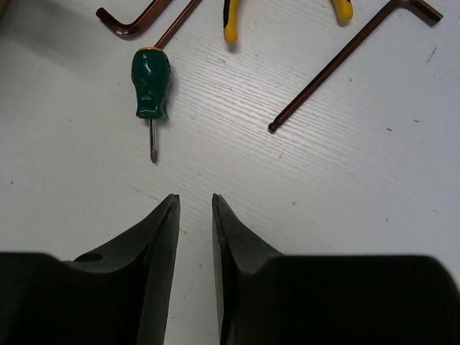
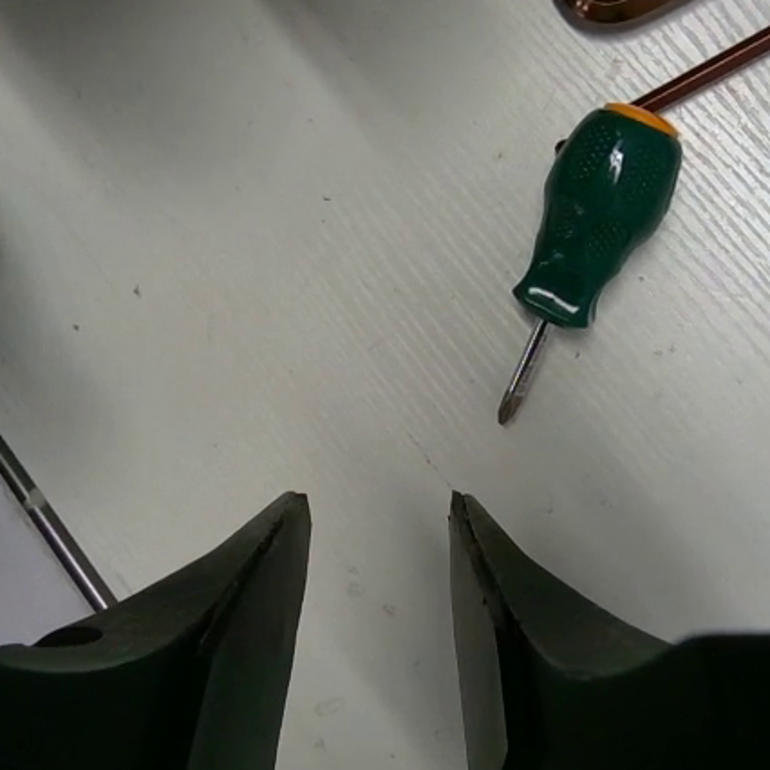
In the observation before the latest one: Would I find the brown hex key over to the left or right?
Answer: right
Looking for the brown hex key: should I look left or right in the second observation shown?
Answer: right
